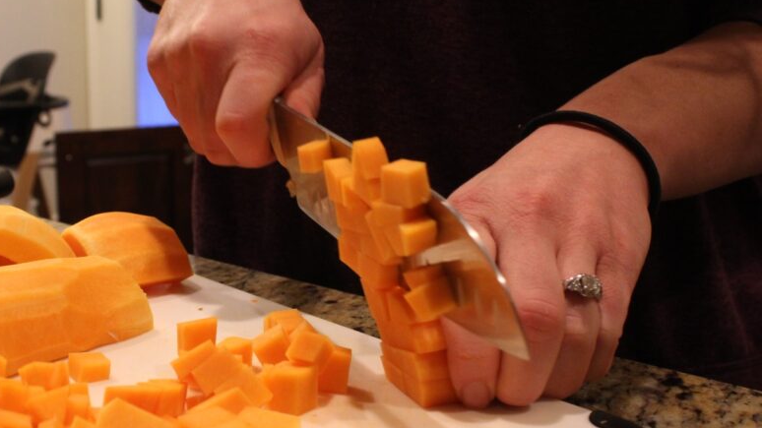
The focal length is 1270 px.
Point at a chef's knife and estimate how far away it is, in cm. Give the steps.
Pixel: (447, 251)
Edges: (269, 120), (529, 356)
Apparent size = √((529 - 269)² + (356 - 120)²) = 351 px
Real size ≈ 15.9 cm
Distance = focal length × real size / apparent size = 1270 × 15.9 / 351 = 57.5 cm
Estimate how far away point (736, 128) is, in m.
0.681
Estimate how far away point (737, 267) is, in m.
0.828
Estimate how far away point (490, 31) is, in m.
0.826
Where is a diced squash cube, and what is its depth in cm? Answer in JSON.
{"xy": [136, 426], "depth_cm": 57.2}
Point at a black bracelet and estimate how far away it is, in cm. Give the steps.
Pixel: (611, 133)
Edges: (546, 112), (660, 174)
Apparent size = √((660 - 546)² + (174 - 112)²) = 130 px
Real size ≈ 6.6 cm
Distance = focal length × real size / apparent size = 1270 × 6.6 / 130 = 64.5 cm
